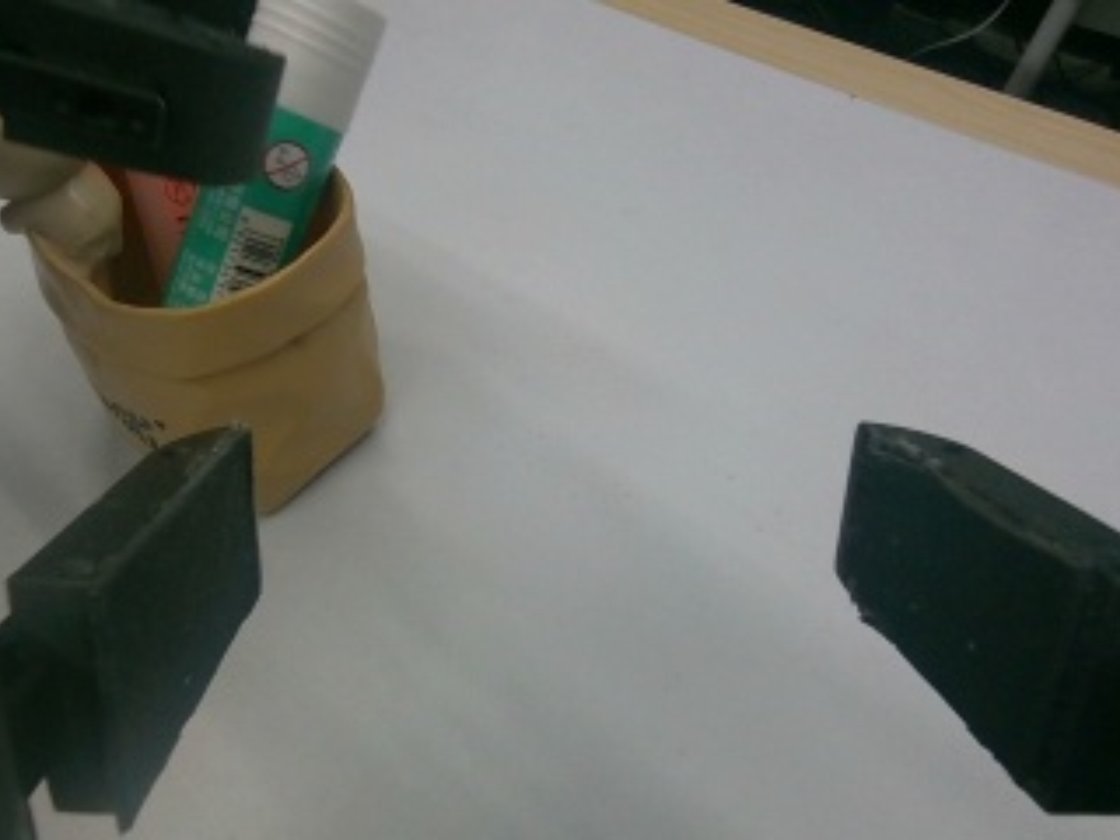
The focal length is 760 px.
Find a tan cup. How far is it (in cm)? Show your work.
Location: (260, 358)
Opposite edges: (94, 388), (371, 327)
Apparent size = sqrt((371 - 94)^2 + (388 - 327)^2) = 284 px
Physical size: about 6.6 cm
Distance = focal length * physical size / apparent size = 760 * 6.6 / 284 = 17.7 cm
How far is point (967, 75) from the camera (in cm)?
149.6
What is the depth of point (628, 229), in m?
0.286
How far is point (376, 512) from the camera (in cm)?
20.7
